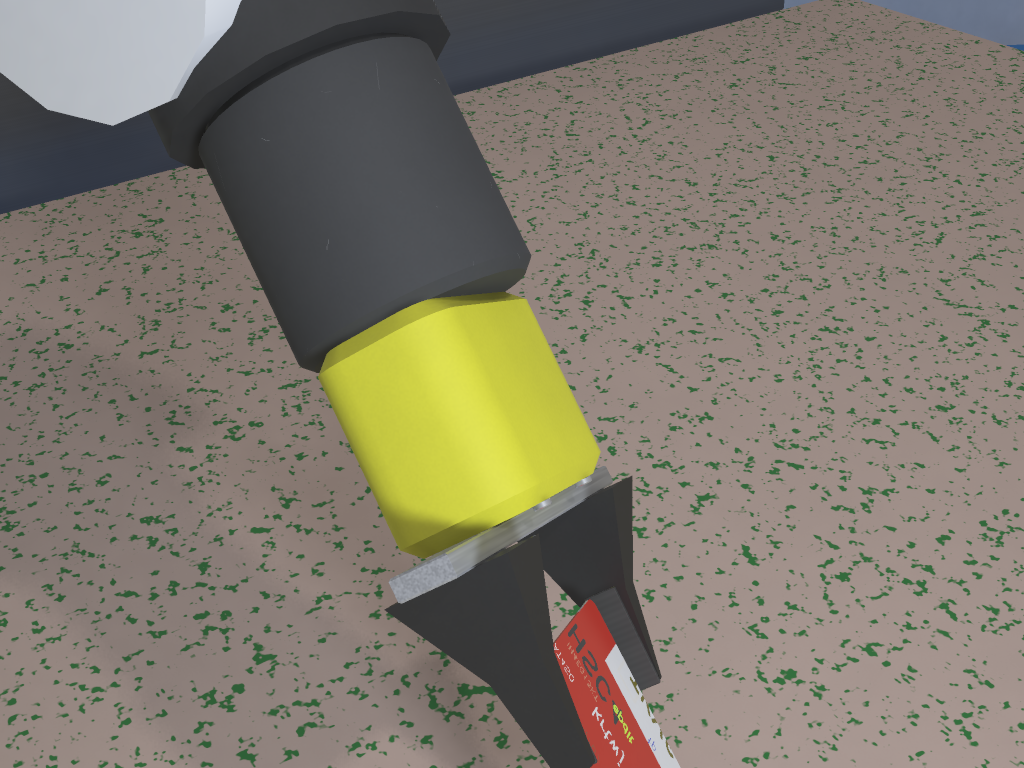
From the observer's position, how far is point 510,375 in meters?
0.34

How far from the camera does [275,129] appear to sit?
0.33 meters

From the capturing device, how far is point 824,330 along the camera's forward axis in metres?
0.73

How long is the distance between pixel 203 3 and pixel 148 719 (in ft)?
0.94

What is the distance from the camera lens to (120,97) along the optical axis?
33.9 cm

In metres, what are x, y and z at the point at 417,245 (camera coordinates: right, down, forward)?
(-0.023, -0.033, 0.323)

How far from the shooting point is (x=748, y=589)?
553mm

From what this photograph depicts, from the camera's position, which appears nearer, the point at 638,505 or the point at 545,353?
the point at 545,353

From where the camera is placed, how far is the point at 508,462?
1.038ft

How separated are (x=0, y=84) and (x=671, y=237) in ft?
1.51

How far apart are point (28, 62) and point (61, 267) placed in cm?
46.7

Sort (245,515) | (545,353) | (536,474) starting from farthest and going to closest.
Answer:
(245,515), (545,353), (536,474)

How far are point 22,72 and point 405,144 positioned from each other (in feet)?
0.36

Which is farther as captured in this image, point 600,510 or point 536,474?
point 600,510

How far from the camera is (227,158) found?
33.6 centimetres

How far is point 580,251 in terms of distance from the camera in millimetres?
809

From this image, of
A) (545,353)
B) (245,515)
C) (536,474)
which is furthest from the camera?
(245,515)

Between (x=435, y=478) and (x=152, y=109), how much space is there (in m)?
0.12

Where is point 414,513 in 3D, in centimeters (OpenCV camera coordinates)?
(-2.3, 3.1, 32.1)

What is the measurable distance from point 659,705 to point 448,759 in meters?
0.08

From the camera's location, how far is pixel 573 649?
0.34 meters

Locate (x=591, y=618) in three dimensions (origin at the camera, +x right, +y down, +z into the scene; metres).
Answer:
(0.022, 0.063, 0.364)
